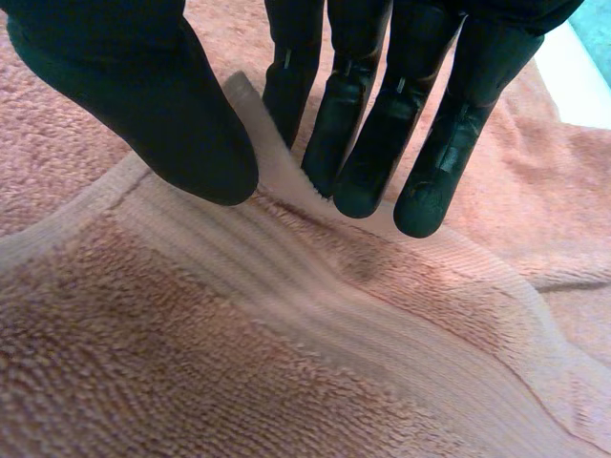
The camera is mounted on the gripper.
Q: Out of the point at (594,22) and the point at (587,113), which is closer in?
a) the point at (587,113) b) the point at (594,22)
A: a
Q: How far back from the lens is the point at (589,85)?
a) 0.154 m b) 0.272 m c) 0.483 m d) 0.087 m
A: c
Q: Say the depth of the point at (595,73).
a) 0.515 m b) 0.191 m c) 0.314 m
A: a
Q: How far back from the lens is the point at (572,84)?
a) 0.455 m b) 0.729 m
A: a
